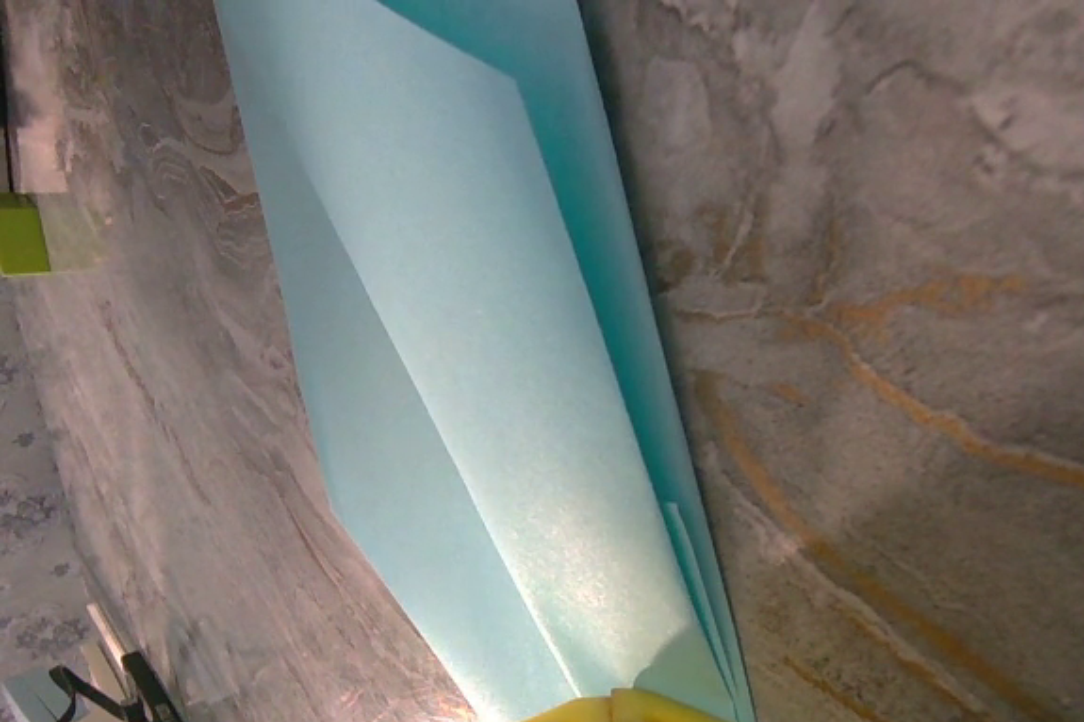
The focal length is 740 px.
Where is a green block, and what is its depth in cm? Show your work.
Position in the image: (23, 244)
Edges: (25, 196), (25, 274)
Span in the image = 274 - 196 = 78 px
Real span ≈ 3.6 cm
Distance = focal length × real span / span in the image = 740 × 3.6 / 78 = 34.2 cm
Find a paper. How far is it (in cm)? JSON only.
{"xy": [487, 470], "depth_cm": 10.1}
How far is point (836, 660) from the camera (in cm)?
6.9
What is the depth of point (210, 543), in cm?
24.7
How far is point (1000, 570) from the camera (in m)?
0.056
